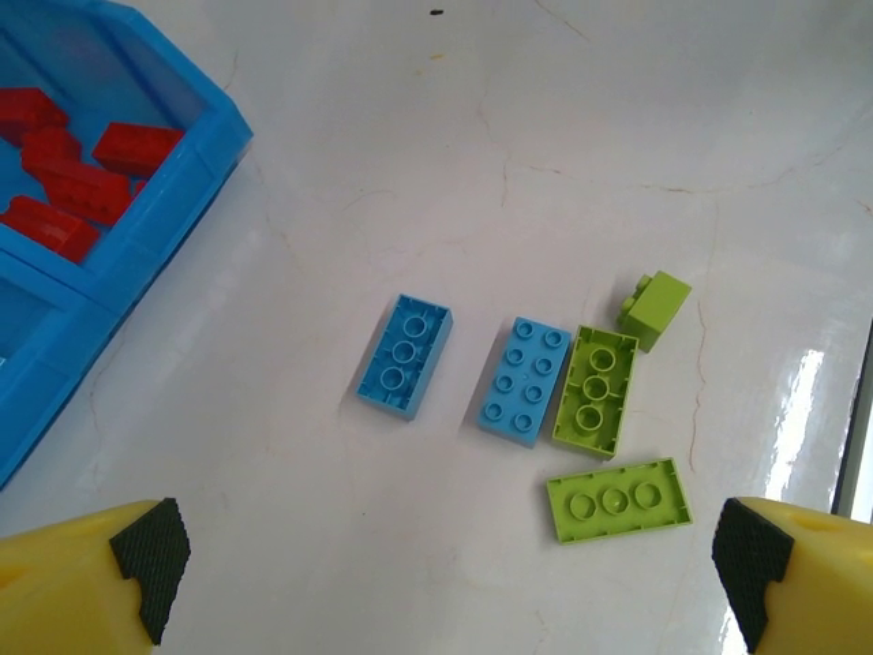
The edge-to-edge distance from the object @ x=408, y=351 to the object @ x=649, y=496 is 76 millimeters.
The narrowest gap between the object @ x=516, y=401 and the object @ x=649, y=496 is 20 millimeters.
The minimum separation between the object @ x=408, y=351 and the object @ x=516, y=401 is 32 millimeters.
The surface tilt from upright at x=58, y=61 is 3 deg.
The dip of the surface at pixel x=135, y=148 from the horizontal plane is 6 deg.
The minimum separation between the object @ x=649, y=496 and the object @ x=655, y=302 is 56 millimeters.
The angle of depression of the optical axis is 66 deg.
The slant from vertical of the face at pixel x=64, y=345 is 2 deg.
